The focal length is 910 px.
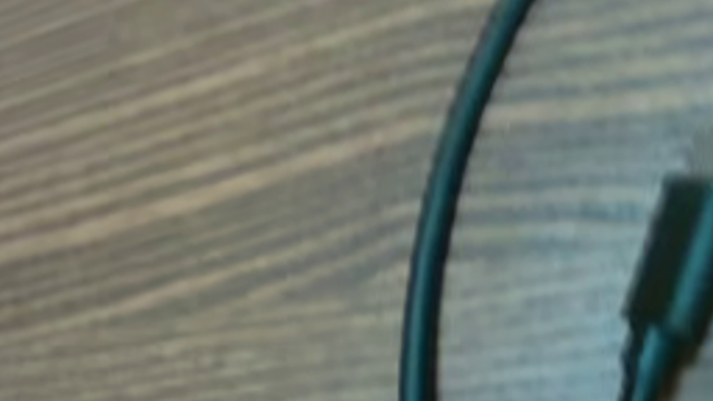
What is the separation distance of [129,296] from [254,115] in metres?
0.040

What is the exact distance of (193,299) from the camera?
16.1 cm

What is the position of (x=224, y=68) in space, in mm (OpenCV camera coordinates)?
(-23, -23, 172)

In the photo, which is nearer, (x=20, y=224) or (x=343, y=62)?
(x=343, y=62)

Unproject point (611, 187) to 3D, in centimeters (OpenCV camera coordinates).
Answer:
(3.8, -0.2, 13.3)

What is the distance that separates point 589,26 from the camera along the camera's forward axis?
0.142 meters

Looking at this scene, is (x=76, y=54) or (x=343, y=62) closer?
(x=343, y=62)

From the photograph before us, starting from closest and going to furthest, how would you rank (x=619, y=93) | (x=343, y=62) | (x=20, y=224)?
(x=619, y=93)
(x=343, y=62)
(x=20, y=224)

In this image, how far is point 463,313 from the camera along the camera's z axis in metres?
0.138

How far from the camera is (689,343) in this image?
0.397 ft

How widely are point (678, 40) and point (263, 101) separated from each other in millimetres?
72

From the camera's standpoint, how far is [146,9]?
0.184 metres

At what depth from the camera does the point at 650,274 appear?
11.6cm

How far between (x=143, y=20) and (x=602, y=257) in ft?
0.334

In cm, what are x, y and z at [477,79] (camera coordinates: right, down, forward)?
(2.0, -1.9, 14.5)

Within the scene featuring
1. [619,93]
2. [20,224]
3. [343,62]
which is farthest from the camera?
[20,224]

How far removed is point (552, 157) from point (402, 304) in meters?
0.033

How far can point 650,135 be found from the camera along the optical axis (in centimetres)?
13.3

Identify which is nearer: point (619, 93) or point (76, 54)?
point (619, 93)

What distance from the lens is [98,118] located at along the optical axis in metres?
0.182

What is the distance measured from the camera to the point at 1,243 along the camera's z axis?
185mm

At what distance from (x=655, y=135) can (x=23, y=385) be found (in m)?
0.122

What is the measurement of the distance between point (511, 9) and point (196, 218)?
2.58 inches
